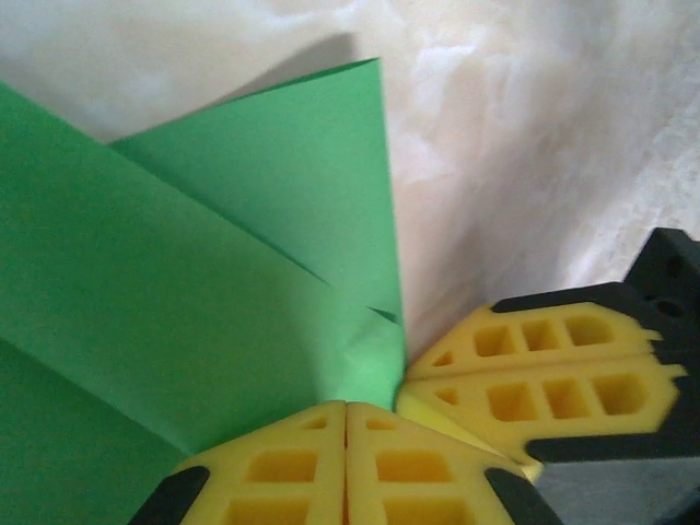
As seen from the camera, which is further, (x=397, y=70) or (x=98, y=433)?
(x=397, y=70)

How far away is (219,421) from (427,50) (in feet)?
0.275

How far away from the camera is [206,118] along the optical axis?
2.44 inches

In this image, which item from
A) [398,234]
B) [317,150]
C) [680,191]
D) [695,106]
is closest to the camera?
[317,150]

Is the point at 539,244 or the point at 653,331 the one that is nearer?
the point at 653,331

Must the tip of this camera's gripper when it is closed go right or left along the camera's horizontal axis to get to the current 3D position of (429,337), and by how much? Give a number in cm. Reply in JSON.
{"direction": "right", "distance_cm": 2.5}

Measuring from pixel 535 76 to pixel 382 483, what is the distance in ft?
0.379

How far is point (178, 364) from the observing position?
6.9cm

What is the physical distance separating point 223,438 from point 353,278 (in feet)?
0.132

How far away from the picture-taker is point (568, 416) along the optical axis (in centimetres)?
10.1

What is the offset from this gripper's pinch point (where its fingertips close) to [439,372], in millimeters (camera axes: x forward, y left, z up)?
(22, -25, 6)

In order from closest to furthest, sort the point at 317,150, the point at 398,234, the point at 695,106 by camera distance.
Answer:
the point at 317,150 < the point at 398,234 < the point at 695,106

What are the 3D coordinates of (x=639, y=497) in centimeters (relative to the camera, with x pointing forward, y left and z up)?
(9.2, -6.4, -5.0)

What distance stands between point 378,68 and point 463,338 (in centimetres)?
7.7

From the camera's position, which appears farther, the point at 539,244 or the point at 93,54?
the point at 539,244

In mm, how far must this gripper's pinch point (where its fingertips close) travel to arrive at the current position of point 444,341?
44

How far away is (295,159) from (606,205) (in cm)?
18.3

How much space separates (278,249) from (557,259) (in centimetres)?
14.3

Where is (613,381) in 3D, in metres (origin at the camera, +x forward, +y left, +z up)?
(0.101, -0.064, -0.027)

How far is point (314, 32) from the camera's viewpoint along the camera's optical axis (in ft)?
0.231

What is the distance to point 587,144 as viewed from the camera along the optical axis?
0.162 m

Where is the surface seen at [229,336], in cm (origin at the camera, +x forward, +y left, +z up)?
(7.4, 2.0, -1.2)

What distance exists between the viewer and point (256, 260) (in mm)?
73

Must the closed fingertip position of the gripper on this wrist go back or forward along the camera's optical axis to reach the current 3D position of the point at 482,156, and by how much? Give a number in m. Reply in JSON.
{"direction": "forward", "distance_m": 0.023}

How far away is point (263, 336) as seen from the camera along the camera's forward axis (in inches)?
3.12

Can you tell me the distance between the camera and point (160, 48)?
2.21 inches

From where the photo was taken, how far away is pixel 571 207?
0.559 ft
